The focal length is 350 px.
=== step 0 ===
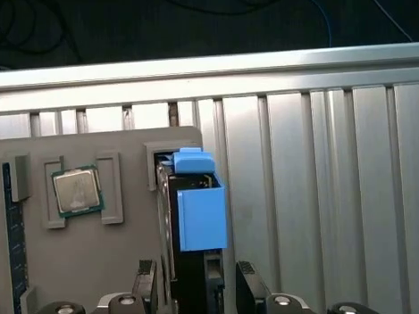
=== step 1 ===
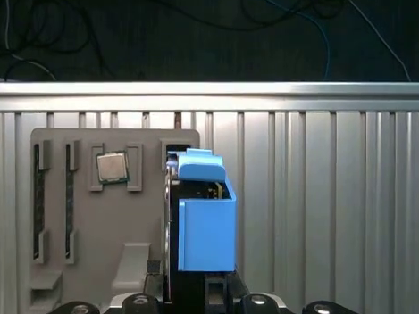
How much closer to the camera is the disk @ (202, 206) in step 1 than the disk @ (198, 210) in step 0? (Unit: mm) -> 35
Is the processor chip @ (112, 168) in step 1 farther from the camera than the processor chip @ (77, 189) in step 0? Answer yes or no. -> yes
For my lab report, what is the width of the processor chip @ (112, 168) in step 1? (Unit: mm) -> 35
